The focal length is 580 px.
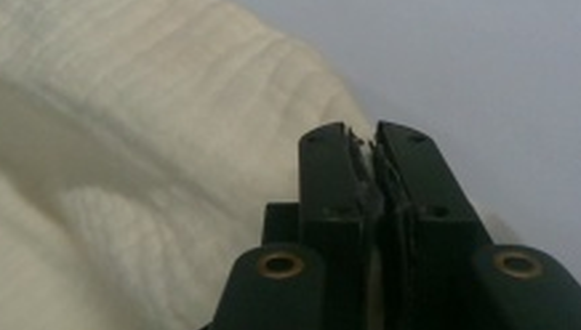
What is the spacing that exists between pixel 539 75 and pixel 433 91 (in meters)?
0.05

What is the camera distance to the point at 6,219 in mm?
209

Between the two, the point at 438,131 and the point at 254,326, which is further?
the point at 438,131

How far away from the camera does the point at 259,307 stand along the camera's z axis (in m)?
0.07

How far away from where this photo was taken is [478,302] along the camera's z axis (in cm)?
7.0

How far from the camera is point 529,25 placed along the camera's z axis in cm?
25.0

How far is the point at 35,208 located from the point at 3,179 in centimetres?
2.0

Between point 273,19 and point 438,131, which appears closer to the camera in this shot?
point 438,131

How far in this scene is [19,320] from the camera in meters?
0.19

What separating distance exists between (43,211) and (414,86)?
148mm

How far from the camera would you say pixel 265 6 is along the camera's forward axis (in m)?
0.26

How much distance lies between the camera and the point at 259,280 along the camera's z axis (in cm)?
7.0

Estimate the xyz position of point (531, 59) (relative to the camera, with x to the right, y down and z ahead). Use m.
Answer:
(0.102, -0.045, 0.239)

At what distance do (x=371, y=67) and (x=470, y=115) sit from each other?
0.04 meters

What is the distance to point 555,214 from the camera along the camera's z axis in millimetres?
202

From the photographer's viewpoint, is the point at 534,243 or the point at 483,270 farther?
the point at 534,243

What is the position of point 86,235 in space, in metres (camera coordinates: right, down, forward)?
(-0.066, 0.023, 0.193)
